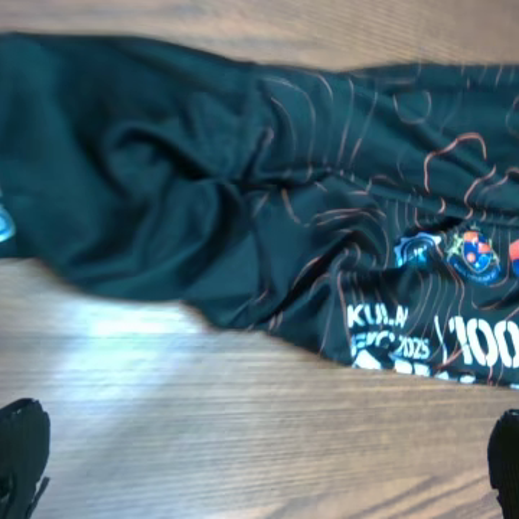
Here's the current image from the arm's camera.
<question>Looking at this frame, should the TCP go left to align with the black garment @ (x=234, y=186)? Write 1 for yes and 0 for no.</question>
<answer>1</answer>
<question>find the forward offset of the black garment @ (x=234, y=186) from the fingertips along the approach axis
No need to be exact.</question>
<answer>The black garment @ (x=234, y=186): 0.18 m.</answer>
